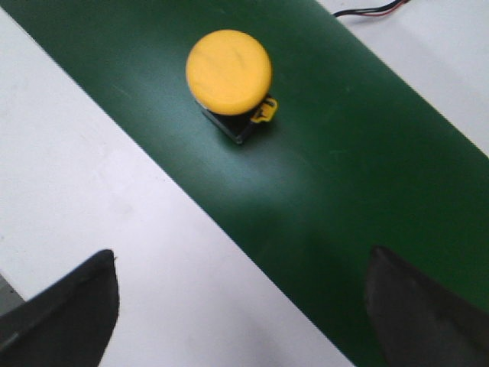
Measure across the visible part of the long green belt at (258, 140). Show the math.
Actual size ~ 14.4 cm
Edge pixels: (197, 201), (358, 42)
Size in the image = sqrt((358 - 197)**2 + (201 - 42)**2) = 226 px
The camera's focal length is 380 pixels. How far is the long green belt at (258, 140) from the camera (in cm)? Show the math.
Distance from the camera = focal length * actual size / size in the image = 380 * 14.4 / 226 = 24.2 cm
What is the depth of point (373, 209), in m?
0.229
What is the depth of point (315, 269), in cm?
22.6
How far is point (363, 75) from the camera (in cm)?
23.9
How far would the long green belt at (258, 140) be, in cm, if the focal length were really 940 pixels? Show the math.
Distance from the camera = focal length * actual size / size in the image = 940 * 14.4 / 226 = 59.9 cm
